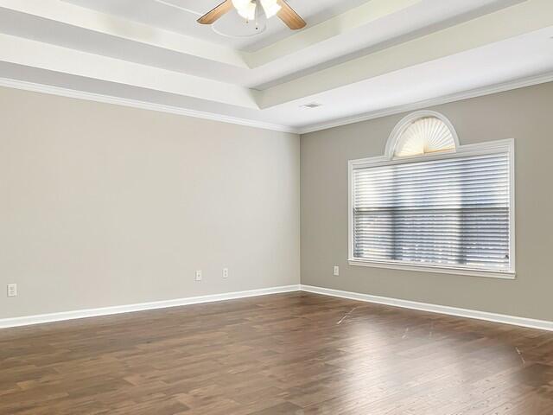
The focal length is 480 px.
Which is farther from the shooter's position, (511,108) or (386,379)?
(511,108)

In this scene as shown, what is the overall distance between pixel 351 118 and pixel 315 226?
1.70m

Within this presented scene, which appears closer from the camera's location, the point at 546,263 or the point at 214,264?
the point at 546,263

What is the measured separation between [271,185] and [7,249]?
3606 millimetres

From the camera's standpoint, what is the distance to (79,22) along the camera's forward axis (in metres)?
4.11

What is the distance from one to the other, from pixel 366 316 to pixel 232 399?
9.19 feet

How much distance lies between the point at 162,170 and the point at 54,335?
2.35 meters

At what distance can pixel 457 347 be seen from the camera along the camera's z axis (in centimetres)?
405

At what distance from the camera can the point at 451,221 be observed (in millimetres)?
5645

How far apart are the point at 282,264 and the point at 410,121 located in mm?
2801

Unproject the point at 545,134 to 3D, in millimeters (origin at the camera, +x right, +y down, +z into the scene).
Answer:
(2692, -730, 4824)

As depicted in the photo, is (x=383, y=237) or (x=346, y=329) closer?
(x=346, y=329)

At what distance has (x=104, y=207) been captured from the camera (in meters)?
5.57

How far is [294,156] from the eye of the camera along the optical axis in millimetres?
7516

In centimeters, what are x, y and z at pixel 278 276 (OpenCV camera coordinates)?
(3, 103, 726)

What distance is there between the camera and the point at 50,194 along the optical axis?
520 centimetres

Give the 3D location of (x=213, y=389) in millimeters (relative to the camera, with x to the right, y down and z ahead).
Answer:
(-395, 1146, 3039)

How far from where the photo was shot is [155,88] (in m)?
5.25

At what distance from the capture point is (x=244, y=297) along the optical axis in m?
6.73

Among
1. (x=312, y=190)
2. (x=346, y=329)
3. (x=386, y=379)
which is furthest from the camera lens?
(x=312, y=190)

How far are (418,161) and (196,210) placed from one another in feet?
9.53

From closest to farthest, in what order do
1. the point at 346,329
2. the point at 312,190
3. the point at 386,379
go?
the point at 386,379 < the point at 346,329 < the point at 312,190

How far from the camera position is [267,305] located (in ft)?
20.1
